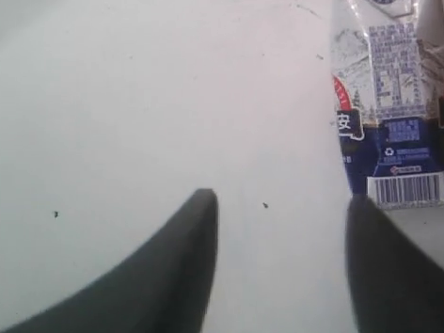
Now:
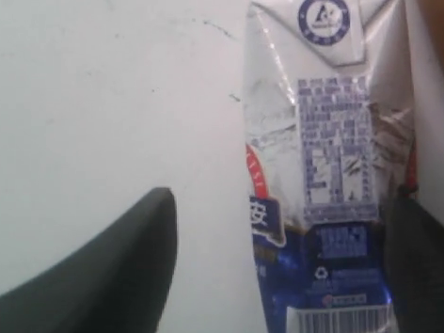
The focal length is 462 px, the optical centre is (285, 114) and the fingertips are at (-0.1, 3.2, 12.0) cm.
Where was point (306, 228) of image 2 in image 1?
[378, 123]
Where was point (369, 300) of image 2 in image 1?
[423, 169]
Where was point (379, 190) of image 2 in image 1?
[426, 96]
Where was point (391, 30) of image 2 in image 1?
out of view
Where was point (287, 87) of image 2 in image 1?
[362, 32]
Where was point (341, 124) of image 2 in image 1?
[398, 54]
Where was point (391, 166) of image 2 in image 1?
[434, 82]
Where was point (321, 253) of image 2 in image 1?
[388, 138]
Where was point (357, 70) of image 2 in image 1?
[407, 19]
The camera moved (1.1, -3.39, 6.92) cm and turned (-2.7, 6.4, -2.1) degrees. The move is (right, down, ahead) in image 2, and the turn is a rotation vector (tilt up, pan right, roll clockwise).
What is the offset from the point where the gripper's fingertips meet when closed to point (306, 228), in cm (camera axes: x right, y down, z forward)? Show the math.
Same point in image 1: (378, 123)
Lens distortion: small
Without the rotation = (378, 123) rotated by (2.7, -6.4, 2.1) degrees = (325, 104)
Disparity in y = 104 - 228 = -124 px
Pixels from centre = 104 - 114 = -10 px
Depth = (focal length * move down - pixels from centre * move ahead) / disparity = (462 * (-3.39) - (-10) * 6.92) / (-124) = (-1566.18 - (-69.2)) / (-124) = -1496.98 / (-124) = 12.1 cm
Right of the camera = (x - centre x) * depth / focal length = (306 - 285) * 12.1 / 462 = 0.5 cm
Down from the camera = (y - centre y) * depth / focal length = (228 - 114) * 12.1 / 462 = 3.0 cm
From the fingertips = (right, down, depth) - fingertips = (0.5, 3.0, 12.1) - (-0.1, 3.2, 12.0) = (0.6, -0.2, 0.1) cm
Between the fingers? yes
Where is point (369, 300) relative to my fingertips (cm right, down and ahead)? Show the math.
Same point in image 1: (423, 169)
Lens distortion: small
Without the rotation = (423, 169) rotated by (2.7, -6.4, 2.1) degrees = (366, 150)
Disparity in y = 150 - 300 = -150 px
Pixels from centre = 150 - 114 = 36 px
Depth = (focal length * move down - pixels from centre * move ahead) / disparity = (462 * (-3.39) - 36 * 6.92) / (-150) = (-1566.18 - 249.12) / (-150) = -1815.3 / (-150) = 12.1 cm
Right of the camera = (x - centre x) * depth / focal length = (369 - 285) * 12.1 / 462 = 2.2 cm
Down from the camera = (y - centre y) * depth / focal length = (300 - 114) * 12.1 / 462 = 4.9 cm
From the fingertips = (right, down, depth) - fingertips = (2.2, 4.9, 12.1) - (-0.1, 3.2, 12.0) = (2.3, 1.7, 0.1) cm
Between the fingers? maybe
